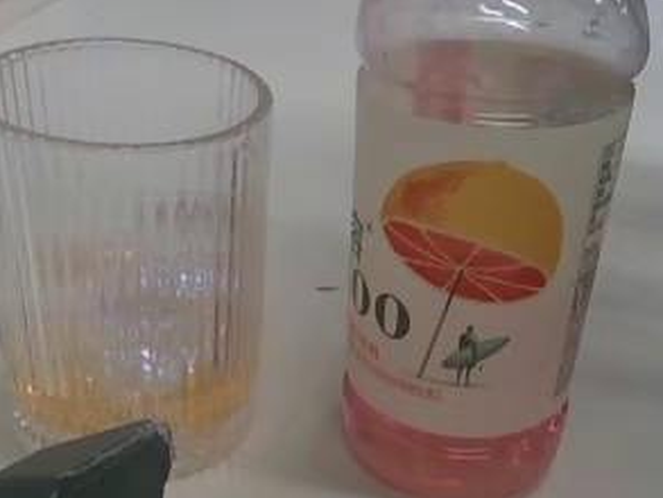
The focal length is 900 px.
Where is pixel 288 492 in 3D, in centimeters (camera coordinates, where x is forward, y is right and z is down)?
(23.5, -1.1, 6.5)

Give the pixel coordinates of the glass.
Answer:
(116,245)

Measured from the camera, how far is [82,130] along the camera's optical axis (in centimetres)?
23.6

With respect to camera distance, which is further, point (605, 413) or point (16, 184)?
point (605, 413)

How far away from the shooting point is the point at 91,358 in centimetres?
21.1

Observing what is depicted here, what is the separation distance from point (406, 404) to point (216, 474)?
58mm

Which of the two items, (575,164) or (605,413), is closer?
(575,164)

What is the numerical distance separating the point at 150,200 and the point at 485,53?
0.07 metres

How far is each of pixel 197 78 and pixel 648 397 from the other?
0.17 metres

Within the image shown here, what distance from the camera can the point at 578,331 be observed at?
215mm

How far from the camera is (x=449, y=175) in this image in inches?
7.50

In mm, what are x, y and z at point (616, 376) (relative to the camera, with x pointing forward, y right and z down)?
(286, 94, 42)

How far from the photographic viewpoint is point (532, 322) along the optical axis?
0.659 feet

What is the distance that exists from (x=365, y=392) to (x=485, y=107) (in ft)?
0.27

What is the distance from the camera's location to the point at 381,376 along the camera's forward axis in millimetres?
221

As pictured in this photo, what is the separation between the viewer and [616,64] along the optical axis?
0.18 meters

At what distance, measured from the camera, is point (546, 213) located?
0.19 m
